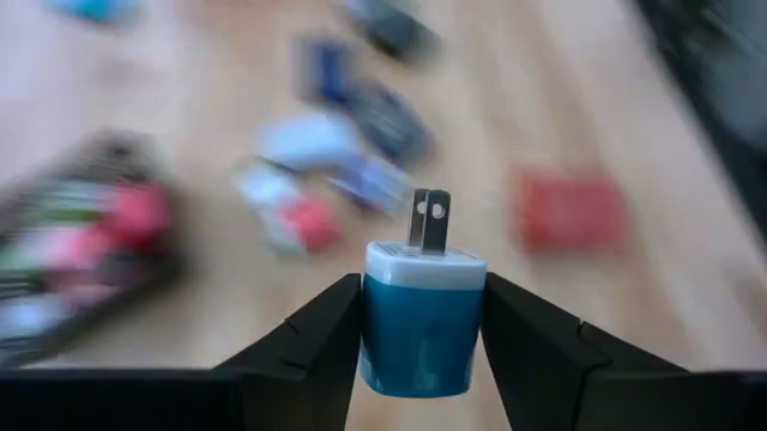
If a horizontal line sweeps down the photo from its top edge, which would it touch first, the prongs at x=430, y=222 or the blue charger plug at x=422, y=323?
the prongs

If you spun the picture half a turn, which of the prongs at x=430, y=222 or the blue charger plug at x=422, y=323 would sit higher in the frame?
the blue charger plug

